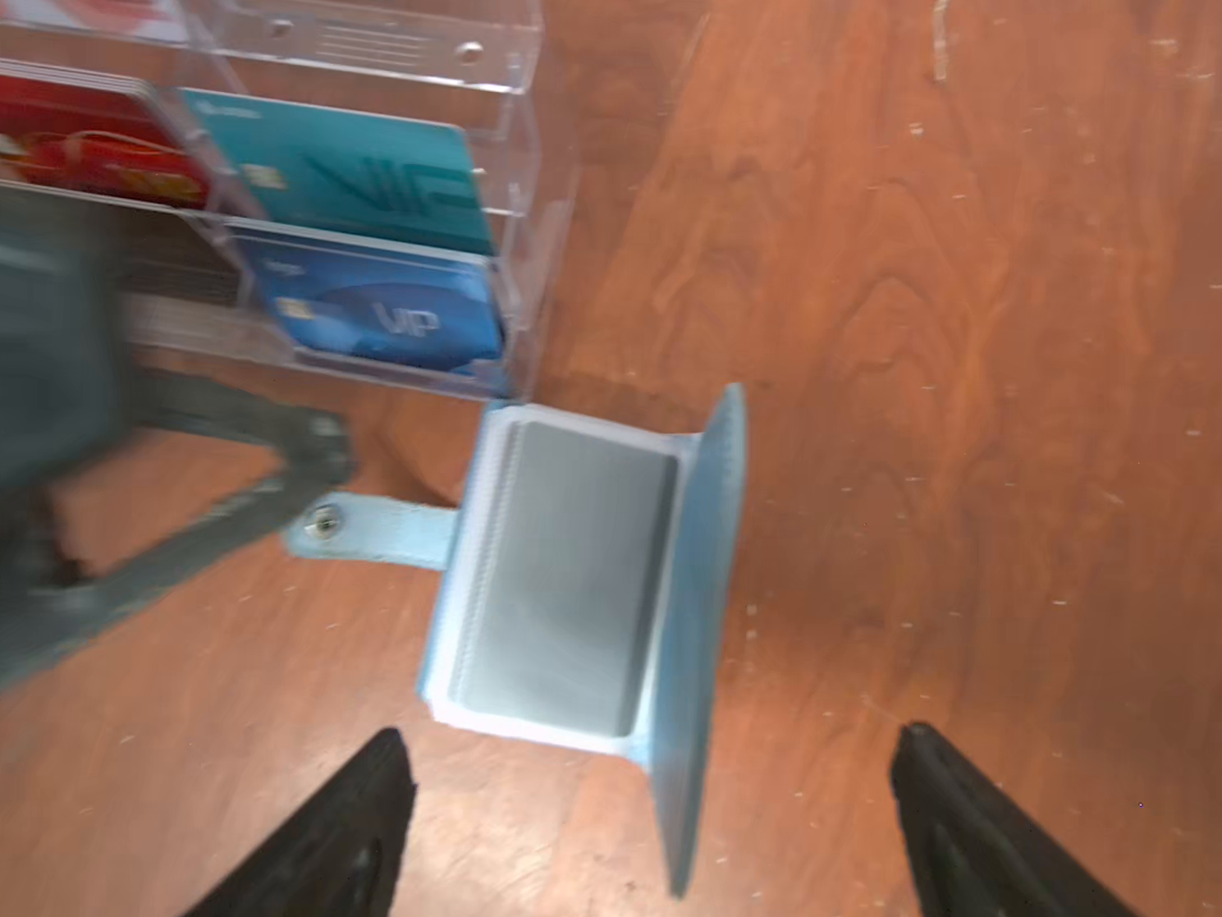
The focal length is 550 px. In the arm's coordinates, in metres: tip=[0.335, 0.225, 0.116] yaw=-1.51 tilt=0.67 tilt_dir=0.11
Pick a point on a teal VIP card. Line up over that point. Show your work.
Teal VIP card: pixel (356, 175)
Going straight down, the gripper lands at: (657, 669)
Offset right in the image ≈ -0.093 m
Offset up in the image ≈ 0.143 m
Image right, in the arm's axes = (cos(yaw), sin(yaw)) = (cos(-1.51), sin(-1.51)) = (0.061, -0.998)
Image up, in the arm's axes = (-sin(yaw), cos(yaw)) = (0.998, 0.061)
Move = offset right × image right + offset up × image up = -0.093 × (0.061, -0.998) + 0.143 × (0.998, 0.061) = (0.137, 0.102) m
Target = tip + move = (0.335, 0.225) + (0.137, 0.102) = (0.472, 0.327) m
Distance to move = √(0.137² + 0.102²) = 0.171 m
Lined up before the move (within 0.02 m)? 0.171 ≥ 0.02, so no
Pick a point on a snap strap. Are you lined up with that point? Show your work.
Snap strap: pixel (373, 528)
Going straight down, the gripper lands at: (657, 669)
Offset right in the image ≈ -0.102 m
Offset up in the image ≈ 0.042 m
Image right, in the arm's axes = (cos(yaw), sin(yaw)) = (cos(-1.51), sin(-1.51)) = (0.061, -0.998)
Image up, in the arm's axes = (-sin(yaw), cos(yaw)) = (0.998, 0.061)
Move = offset right × image right + offset up × image up = -0.102 × (0.061, -0.998) + 0.042 × (0.998, 0.061) = (0.036, 0.104) m
Target = tip + move = (0.335, 0.225) + (0.036, 0.104) = (0.371, 0.329) m
Distance to move = √(0.036² + 0.104²) = 0.110 m
Lined up (within 0.02 m)? 0.110 ≥ 0.02, so no
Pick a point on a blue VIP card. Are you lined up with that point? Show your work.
Blue VIP card: pixel (391, 310)
Going straight down, the gripper lands at: (657, 669)
Offset right in the image ≈ -0.091 m
Offset up in the image ≈ 0.111 m
Image right, in the arm's axes = (cos(yaw), sin(yaw)) = (cos(-1.51), sin(-1.51)) = (0.061, -0.998)
Image up, in the arm's axes = (-sin(yaw), cos(yaw)) = (0.998, 0.061)
Move = offset right × image right + offset up × image up = -0.091 × (0.061, -0.998) + 0.111 × (0.998, 0.061) = (0.105, 0.098) m
Target = tip + move = (0.335, 0.225) + (0.105, 0.098) = (0.440, 0.323) m
Distance to move = √(0.105² + 0.098²) = 0.144 m
Lined up (within 0.02 m)? 0.144 ≥ 0.02, so no
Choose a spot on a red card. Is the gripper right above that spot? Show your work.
Red card: pixel (66, 139)
Going straight down, the gripper lands at: (657, 669)
Offset right in the image ≈ -0.190 m
Offset up in the image ≈ 0.158 m
Image right, in the arm's axes = (cos(yaw), sin(yaw)) = (cos(-1.51), sin(-1.51)) = (0.061, -0.998)
Image up, in the arm's axes = (-sin(yaw), cos(yaw)) = (0.998, 0.061)
Move = offset right × image right + offset up × image up = -0.190 × (0.061, -0.998) + 0.158 × (0.998, 0.061) = (0.146, 0.199) m
Target = tip + move = (0.335, 0.225) + (0.146, 0.199) = (0.481, 0.424) m
Distance to move = √(0.146² + 0.199²) = 0.247 m
Lined up (within 0.02 m)? 0.247 ≥ 0.02, so no
